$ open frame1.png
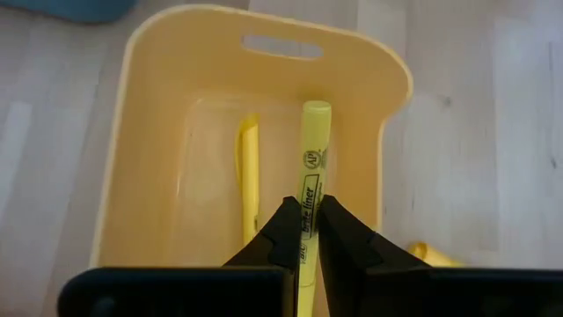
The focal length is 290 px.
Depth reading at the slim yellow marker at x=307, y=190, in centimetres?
9.8
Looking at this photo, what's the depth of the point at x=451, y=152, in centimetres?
24.2
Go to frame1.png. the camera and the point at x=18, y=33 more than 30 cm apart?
no
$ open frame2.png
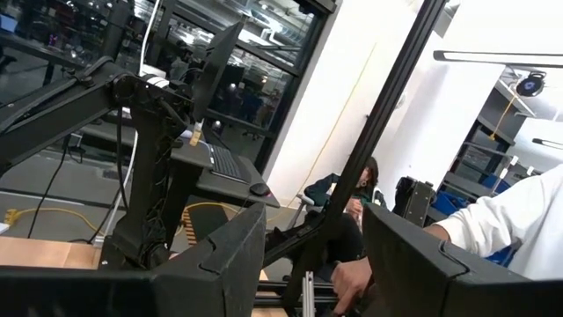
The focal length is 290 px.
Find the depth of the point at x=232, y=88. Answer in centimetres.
310.4
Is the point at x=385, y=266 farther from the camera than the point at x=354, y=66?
no
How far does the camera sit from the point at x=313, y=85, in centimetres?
294.2
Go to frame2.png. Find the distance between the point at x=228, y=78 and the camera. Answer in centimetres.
307.0
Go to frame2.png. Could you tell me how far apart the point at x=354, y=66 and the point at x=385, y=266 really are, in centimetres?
312.4
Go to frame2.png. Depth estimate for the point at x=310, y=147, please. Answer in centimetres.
310.0
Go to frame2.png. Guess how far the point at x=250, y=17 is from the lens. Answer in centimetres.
295.9
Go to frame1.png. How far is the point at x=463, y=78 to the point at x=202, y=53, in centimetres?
23.1
